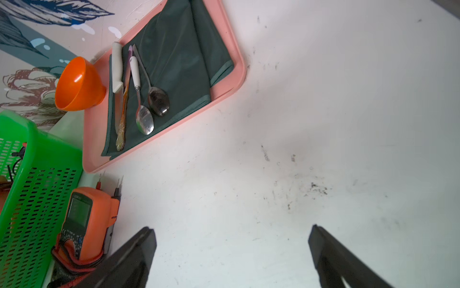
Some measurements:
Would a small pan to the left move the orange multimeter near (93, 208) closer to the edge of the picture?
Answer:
No.
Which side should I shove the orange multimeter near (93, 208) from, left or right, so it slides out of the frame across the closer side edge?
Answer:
Right.
